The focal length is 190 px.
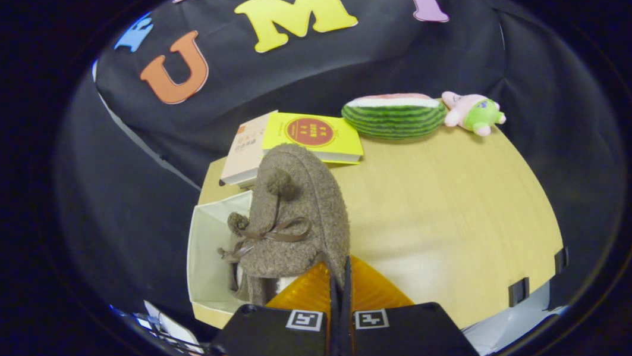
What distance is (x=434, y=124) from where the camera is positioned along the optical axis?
1.398 feet

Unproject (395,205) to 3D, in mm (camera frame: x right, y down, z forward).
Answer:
(179, 71, 406)

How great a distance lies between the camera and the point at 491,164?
1.205ft

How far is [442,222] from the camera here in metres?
0.334

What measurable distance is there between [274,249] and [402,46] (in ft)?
2.450

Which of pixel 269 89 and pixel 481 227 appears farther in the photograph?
pixel 269 89

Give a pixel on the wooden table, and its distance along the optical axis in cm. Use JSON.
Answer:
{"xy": [458, 220], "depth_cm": 32.1}

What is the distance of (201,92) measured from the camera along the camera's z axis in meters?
0.575

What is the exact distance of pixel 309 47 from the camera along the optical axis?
1.599 feet

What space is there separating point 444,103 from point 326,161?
0.517 meters

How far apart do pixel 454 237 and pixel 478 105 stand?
1.280 ft

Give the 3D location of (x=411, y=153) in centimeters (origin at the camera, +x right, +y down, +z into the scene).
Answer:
(26.6, -7.9, 48.6)

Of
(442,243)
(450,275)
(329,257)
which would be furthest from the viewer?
(442,243)

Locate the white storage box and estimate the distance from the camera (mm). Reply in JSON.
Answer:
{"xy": [205, 250], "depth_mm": 364}

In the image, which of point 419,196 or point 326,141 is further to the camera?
point 326,141

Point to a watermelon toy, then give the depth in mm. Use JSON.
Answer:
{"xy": [395, 116], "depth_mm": 430}

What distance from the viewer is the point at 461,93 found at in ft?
1.908

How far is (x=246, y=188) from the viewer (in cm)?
57.4

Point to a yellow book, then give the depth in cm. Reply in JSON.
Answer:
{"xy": [315, 134], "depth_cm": 51.2}

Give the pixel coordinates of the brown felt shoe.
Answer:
(297,214)

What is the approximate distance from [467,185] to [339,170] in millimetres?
352

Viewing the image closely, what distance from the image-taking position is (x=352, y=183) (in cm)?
48.6

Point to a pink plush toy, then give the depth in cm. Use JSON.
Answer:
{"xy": [472, 112], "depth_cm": 34.4}
